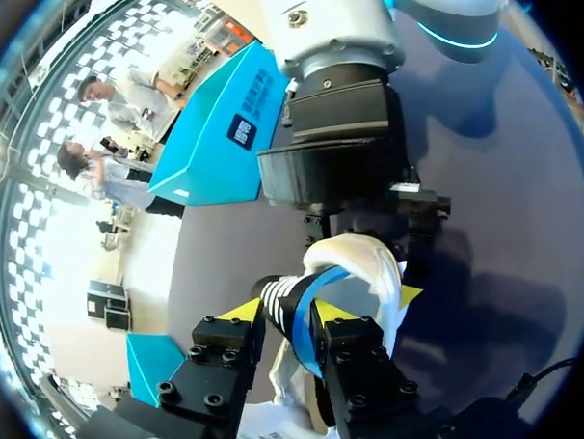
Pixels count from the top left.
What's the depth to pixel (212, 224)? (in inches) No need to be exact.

About 17 in

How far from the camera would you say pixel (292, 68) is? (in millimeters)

About 111 mm

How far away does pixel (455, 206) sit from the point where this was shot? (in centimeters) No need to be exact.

About 17 cm

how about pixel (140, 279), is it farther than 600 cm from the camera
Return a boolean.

False

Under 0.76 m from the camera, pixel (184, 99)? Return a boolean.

False

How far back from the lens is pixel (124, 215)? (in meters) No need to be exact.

About 5.07 m

